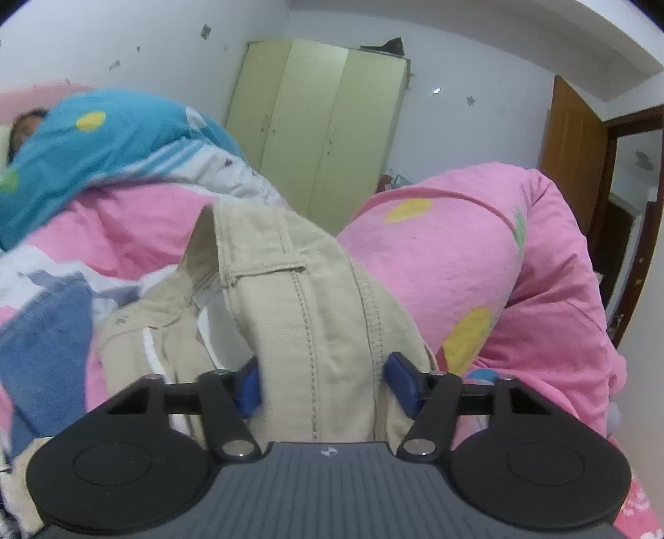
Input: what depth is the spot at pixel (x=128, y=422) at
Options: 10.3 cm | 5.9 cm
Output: 5.9 cm
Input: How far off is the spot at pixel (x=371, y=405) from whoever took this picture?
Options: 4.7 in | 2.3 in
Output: 4.7 in
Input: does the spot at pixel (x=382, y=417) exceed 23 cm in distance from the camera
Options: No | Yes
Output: No
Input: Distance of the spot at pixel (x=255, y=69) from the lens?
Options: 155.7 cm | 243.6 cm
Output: 155.7 cm
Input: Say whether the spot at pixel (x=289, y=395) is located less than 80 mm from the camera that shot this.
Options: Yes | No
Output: No
